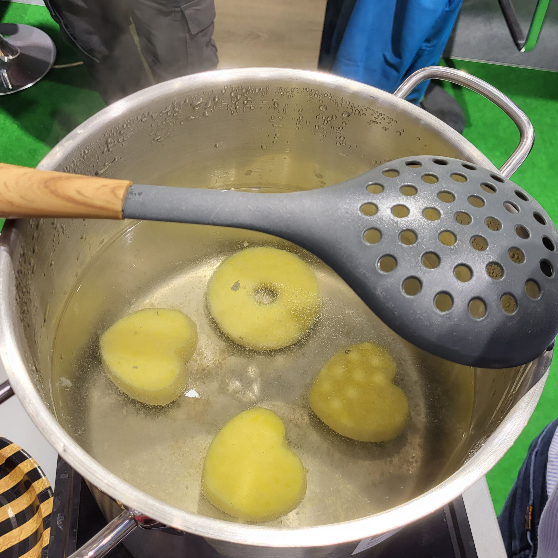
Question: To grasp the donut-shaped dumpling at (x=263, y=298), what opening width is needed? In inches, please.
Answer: 2.9 inches

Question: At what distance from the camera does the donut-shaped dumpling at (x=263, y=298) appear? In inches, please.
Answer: 19.0 inches

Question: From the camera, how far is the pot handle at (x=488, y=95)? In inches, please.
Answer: 16.0 inches

